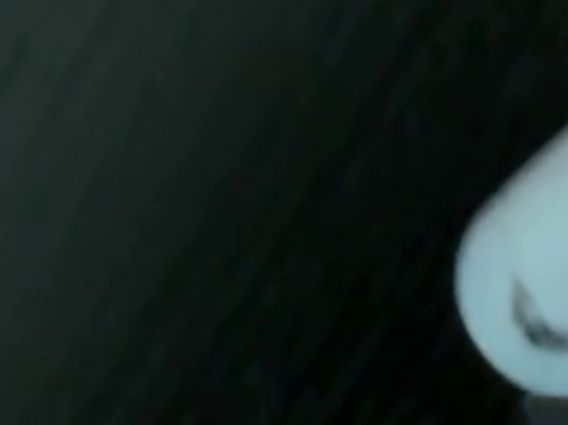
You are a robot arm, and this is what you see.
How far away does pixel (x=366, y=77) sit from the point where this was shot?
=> Pixel (x=366, y=77) sits about 14.1 centimeters away.
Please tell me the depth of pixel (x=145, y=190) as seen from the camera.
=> That's 14.9 centimeters.
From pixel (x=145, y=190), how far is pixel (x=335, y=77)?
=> Somewhere around 2.6 centimeters.
